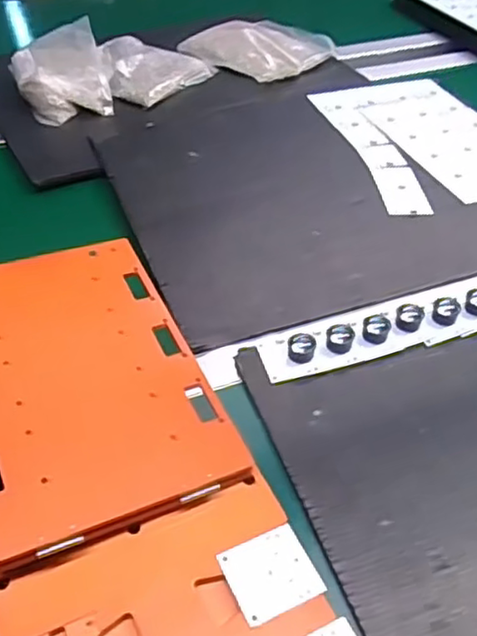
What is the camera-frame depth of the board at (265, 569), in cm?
36.1
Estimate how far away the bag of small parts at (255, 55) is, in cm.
92.0
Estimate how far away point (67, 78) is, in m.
0.788
